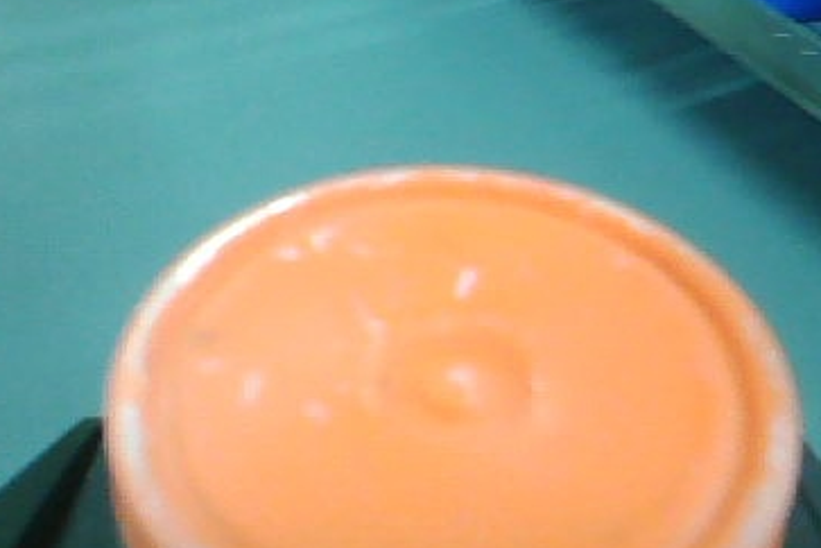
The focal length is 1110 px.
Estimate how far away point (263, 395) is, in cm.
8.7
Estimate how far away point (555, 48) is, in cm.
234.2
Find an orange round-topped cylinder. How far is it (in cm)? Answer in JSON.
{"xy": [453, 399], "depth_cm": 8.7}
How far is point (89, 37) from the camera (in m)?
2.375
